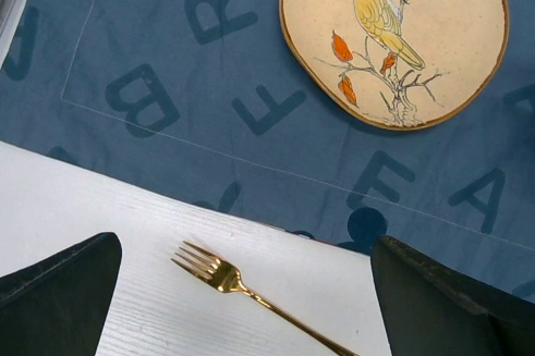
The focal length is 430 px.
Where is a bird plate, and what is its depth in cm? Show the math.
Pixel: (394, 15)
Opposite edges: (282, 28), (508, 28)
Size in the image = 508 - 282 = 226 px
Physical size: about 19.8 cm
Depth = focal length * physical size / size in the image = 430 * 19.8 / 226 = 37.7 cm
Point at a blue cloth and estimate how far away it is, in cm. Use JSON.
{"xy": [150, 75], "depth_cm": 35.0}
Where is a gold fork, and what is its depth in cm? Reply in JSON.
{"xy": [204, 264], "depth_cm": 34.7}
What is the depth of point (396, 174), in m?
0.369
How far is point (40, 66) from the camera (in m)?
0.340
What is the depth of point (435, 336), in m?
0.096
